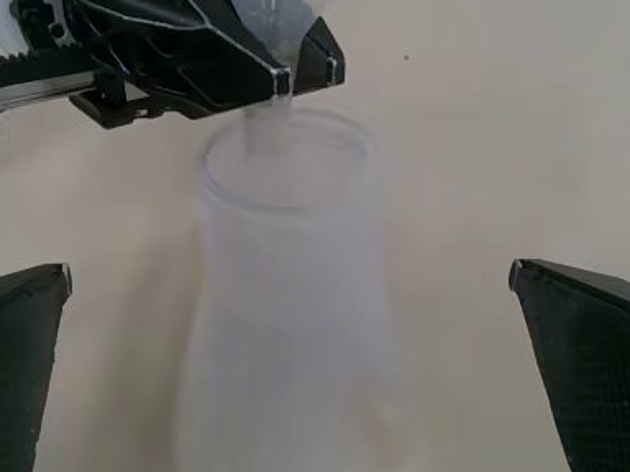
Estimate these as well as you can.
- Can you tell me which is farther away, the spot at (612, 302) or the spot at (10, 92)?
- the spot at (10, 92)
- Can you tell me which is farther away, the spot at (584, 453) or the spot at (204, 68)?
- the spot at (204, 68)
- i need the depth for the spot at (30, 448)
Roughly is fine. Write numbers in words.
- eight centimetres
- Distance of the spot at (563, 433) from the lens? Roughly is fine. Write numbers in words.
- nine centimetres
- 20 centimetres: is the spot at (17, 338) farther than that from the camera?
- no
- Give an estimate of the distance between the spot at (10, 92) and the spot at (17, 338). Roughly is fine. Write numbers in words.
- eleven centimetres
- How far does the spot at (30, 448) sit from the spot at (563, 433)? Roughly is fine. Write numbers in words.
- seven centimetres
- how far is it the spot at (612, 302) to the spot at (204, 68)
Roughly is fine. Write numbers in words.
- ten centimetres
